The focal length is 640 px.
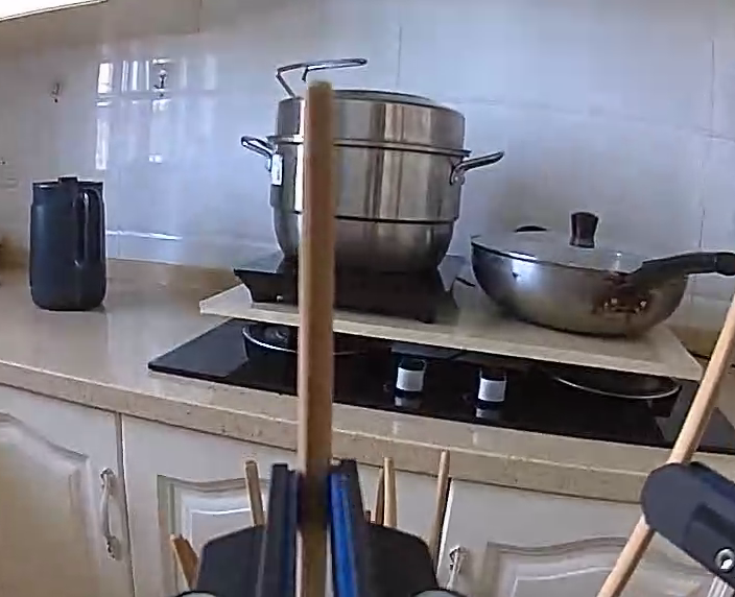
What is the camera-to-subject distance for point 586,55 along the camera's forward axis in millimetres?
1071

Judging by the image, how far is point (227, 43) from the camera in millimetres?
1217

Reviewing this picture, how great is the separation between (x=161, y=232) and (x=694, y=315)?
1.11 m

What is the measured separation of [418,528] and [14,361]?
567 millimetres

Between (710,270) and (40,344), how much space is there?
2.837ft

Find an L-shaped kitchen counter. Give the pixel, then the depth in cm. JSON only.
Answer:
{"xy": [50, 343], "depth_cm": 86.6}

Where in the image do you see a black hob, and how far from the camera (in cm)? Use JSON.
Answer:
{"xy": [457, 385], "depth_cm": 81.0}

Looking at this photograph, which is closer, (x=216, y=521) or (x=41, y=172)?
(x=216, y=521)

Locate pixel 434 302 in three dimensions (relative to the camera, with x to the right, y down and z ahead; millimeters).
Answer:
(87, 4, 828)

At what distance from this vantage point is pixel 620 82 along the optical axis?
1.07m

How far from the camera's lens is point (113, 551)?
79.9 cm

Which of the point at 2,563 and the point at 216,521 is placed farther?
the point at 2,563

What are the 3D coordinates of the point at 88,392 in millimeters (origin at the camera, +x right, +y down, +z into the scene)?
(-347, 117, 743)

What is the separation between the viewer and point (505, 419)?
2.393ft

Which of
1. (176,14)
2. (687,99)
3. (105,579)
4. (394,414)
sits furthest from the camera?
(176,14)

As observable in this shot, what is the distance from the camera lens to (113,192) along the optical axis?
134.7cm

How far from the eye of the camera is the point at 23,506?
32.78 inches

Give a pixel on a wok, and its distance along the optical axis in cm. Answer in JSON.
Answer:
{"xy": [593, 281], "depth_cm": 73.7}

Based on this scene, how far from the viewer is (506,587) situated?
67.4cm

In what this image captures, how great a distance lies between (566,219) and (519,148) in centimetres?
15.4

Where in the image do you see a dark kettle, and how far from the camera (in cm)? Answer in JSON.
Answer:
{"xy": [68, 244], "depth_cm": 102.0}

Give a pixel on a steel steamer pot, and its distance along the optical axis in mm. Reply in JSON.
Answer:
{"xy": [374, 176], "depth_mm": 825}
